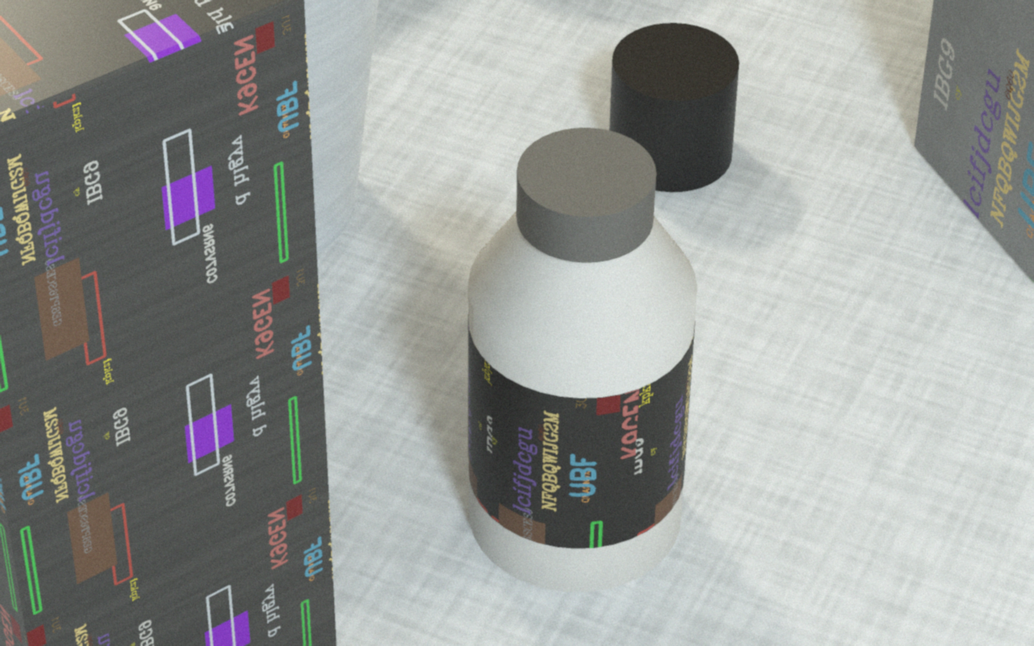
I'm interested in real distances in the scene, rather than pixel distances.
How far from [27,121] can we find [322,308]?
24.5 centimetres

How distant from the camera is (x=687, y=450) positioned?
0.709 m

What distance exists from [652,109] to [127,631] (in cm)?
23.2

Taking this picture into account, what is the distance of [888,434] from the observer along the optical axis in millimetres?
714

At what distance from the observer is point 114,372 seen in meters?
0.555

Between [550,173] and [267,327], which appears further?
[550,173]

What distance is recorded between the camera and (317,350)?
0.588 m

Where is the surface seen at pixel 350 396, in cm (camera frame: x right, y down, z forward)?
(-4.2, 1.8, 72.2)

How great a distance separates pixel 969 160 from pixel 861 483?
0.112 metres

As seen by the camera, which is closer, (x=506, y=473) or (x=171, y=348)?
(x=171, y=348)

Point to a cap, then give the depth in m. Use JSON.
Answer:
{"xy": [677, 101], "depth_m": 0.759}

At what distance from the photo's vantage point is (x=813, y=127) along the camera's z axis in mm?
802

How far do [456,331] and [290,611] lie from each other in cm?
12.7

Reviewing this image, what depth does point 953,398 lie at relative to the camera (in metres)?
0.723

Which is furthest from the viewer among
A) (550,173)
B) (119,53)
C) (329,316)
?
(329,316)

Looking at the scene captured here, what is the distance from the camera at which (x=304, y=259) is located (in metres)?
0.570

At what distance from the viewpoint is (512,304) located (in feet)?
2.058

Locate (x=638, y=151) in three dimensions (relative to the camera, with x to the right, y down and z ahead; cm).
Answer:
(2.6, -3.7, 62.6)
